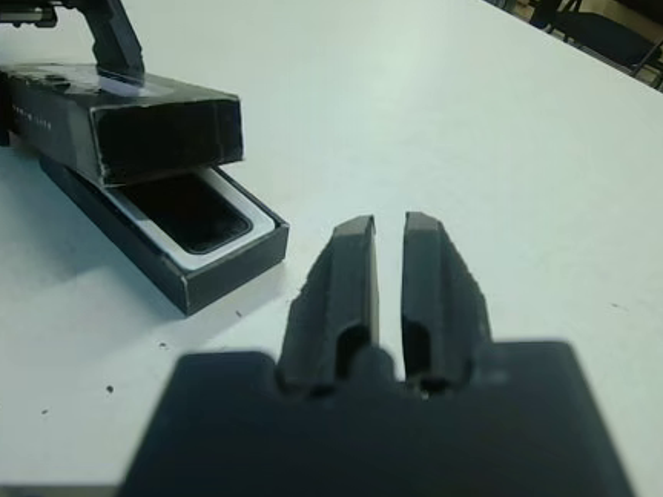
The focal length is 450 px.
Prompt: Which is at less depth: point <335, 204> or point <152, 295>?
Options: point <335, 204> | point <152, 295>
Response: point <152, 295>

Prompt: How far does the camera sit from point <451, 114>?
Options: 52 mm | 339 mm | 181 mm | 97 mm
Response: 339 mm

Prompt: From the camera's viewpoint, is point <217, 304> closer in than point <444, 3>?
Options: No | Yes
Response: Yes

Prompt: Measure how far point <152, 295> and point <451, 114> are from each other.
Options: 125 mm | 255 mm
Response: 255 mm

Prompt: How far off is point <241, 48> from point <444, 3>?
Options: 482 mm | 326 mm | 713 mm
Response: 326 mm

Prompt: Tell me the distance between the camera and point <585, 263>.
Options: 244 mm | 379 mm
Response: 244 mm

Prompt: If I drew a straight line from point <335, 204> to point <217, 304>, how long would it be?
Options: 40 mm | 85 mm | 392 mm | 183 mm
Response: 85 mm

